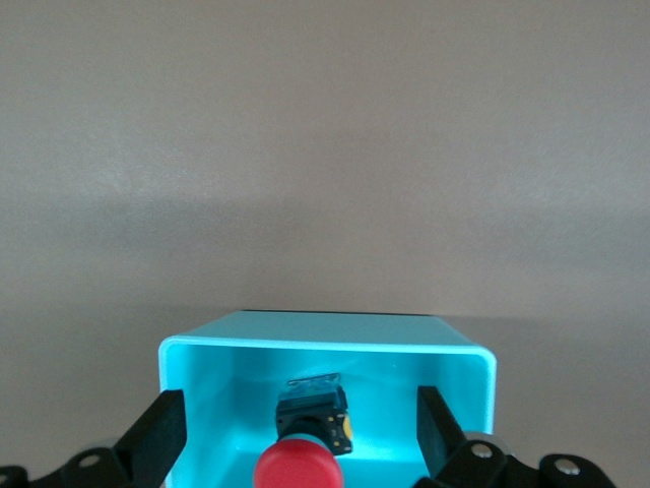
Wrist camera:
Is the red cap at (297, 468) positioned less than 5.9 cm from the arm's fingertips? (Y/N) Y.
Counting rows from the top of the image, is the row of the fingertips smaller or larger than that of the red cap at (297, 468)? Smaller.
